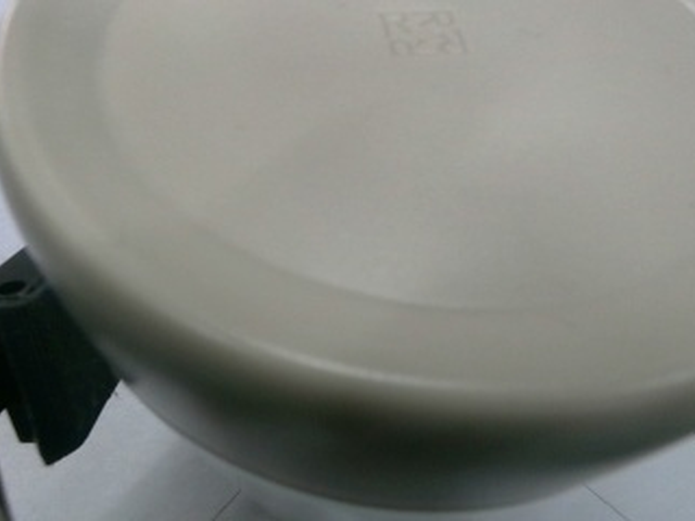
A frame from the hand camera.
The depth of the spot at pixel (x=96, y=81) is 0.081 m.
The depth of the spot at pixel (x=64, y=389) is 0.077 m.
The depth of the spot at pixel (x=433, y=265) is 0.069 m.
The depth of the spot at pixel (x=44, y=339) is 0.074 m.
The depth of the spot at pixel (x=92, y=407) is 0.084 m.
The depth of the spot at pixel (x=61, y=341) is 0.077 m.
